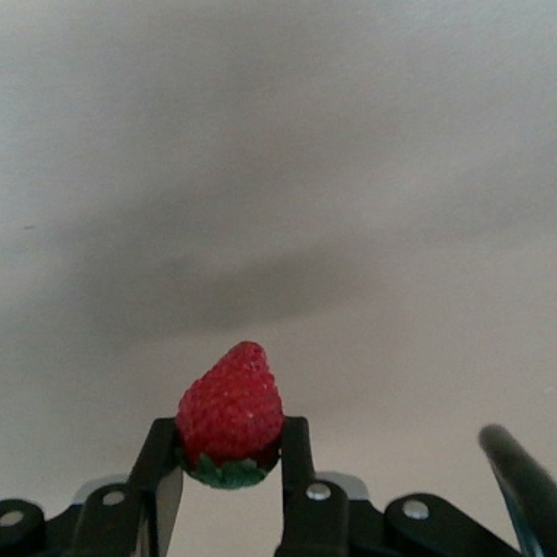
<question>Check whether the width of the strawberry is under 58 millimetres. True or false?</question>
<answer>true</answer>
